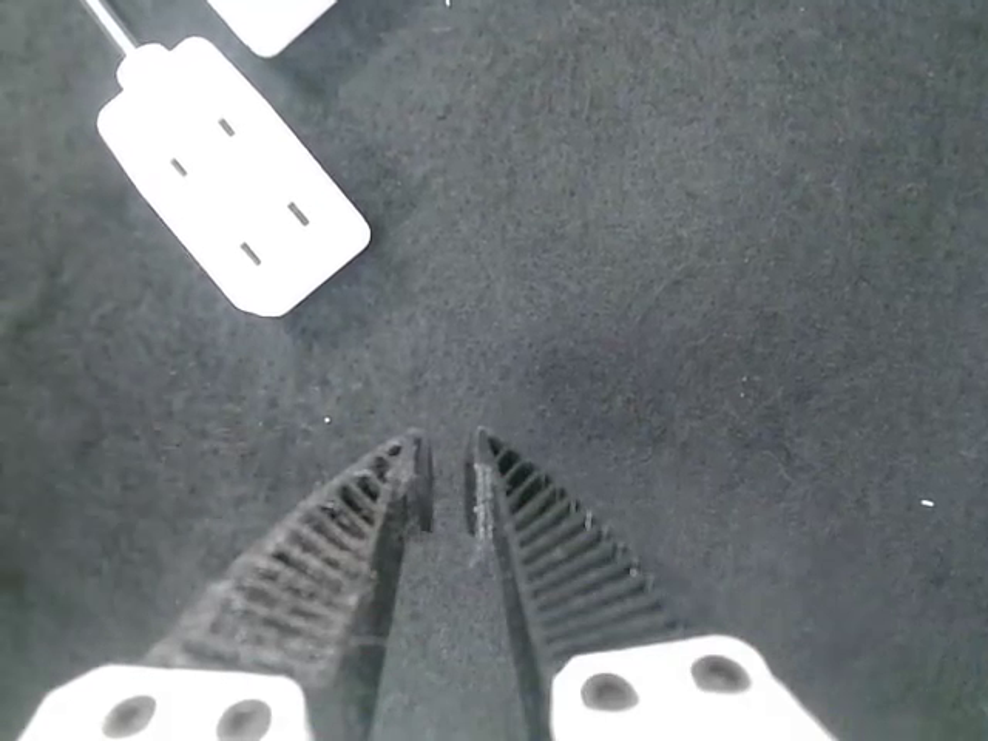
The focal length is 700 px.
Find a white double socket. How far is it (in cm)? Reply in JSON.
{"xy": [230, 178], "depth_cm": 13.8}
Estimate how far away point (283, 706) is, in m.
0.071
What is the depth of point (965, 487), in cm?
16.2
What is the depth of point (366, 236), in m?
0.145
